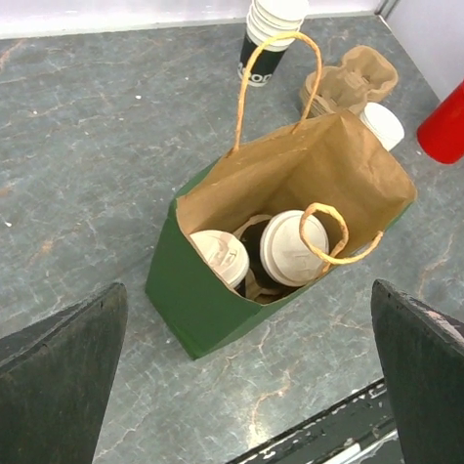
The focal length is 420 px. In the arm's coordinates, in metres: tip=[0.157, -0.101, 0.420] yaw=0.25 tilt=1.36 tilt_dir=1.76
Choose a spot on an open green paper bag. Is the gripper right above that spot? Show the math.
Open green paper bag: pixel (198, 293)
Where the gripper would land: (157, 401)
Offset right in the picture ≈ 0.015 m
Offset up in the picture ≈ 0.071 m
Picture right, in the arm's axes = (cos(yaw), sin(yaw)) = (cos(0.25), sin(0.25)) = (0.969, 0.247)
Picture up, in the arm's axes = (-sin(yaw), cos(yaw)) = (-0.247, 0.969)
Move = offset right × picture right + offset up × picture up = 0.015 × (0.969, 0.247) + 0.071 × (-0.247, 0.969) = (-0.003, 0.073) m
New position = tip + move = (0.157, -0.101) + (-0.003, 0.073) = (0.154, -0.028) m
Length of the move = √((-0.003)² + 0.073²) = 0.073 m
Lined up (within 0.02 m)? 0.073 ≥ 0.02, so no
